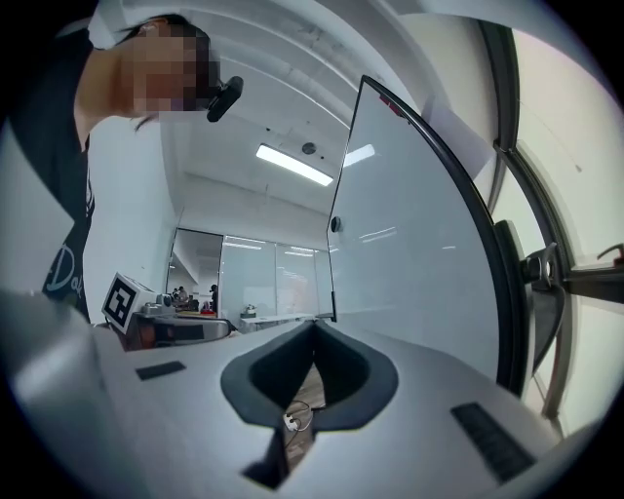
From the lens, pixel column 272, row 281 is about 9 ft away.
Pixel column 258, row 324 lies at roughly 7 ft from the camera.
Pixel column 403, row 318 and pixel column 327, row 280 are 11 ft apart.
